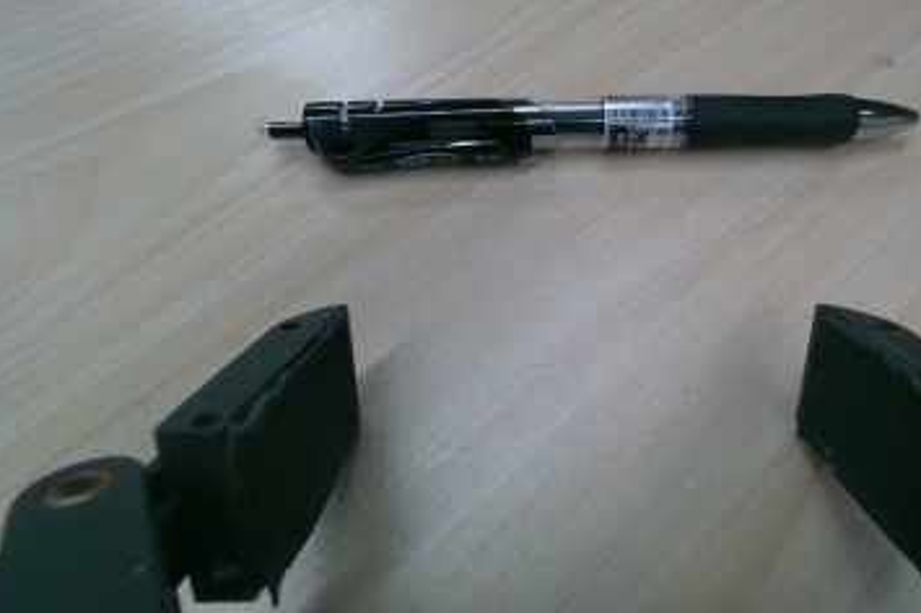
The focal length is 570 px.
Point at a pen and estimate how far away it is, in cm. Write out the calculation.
Location: (372, 136)
Opposite edges: (274, 139), (919, 119)
Span in pixels = sqrt((919 - 274)^2 + (139 - 119)^2) = 645 px
Real span ≈ 15.0 cm
Depth = focal length * real span / span in pixels = 570 * 15.0 / 645 = 13.3 cm
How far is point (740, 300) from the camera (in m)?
0.115
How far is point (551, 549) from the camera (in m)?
0.092
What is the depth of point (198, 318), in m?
0.112
